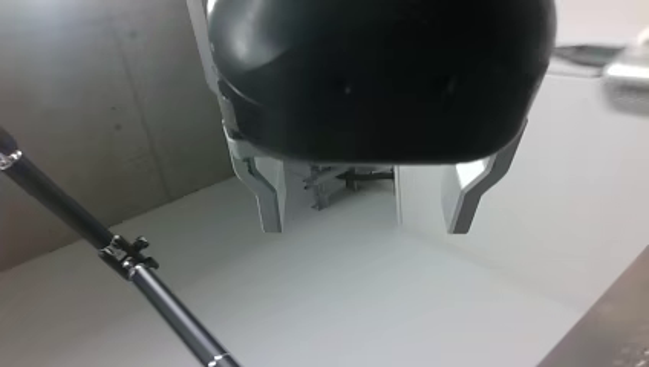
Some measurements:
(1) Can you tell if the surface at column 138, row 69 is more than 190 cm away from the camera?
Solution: yep
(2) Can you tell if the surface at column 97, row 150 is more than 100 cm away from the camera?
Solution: yep
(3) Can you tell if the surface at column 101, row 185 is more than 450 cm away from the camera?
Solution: nope
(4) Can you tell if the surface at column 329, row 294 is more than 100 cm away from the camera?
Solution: yep
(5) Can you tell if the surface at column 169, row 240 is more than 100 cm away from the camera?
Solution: yep
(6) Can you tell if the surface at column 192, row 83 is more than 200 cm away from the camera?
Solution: yep
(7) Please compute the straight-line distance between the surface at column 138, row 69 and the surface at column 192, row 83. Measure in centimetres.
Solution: approx 29 cm
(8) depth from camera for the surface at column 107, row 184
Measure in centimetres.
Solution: 247 cm.
